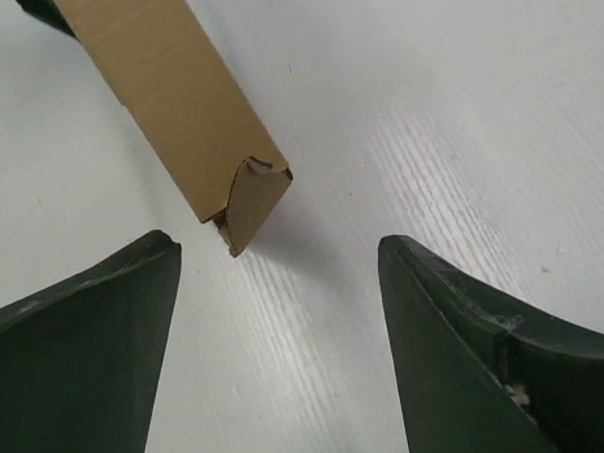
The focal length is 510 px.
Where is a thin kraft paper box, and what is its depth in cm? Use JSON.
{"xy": [120, 0], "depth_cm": 14.8}
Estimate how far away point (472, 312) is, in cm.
8.6
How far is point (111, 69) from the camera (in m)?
0.148
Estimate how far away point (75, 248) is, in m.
0.386
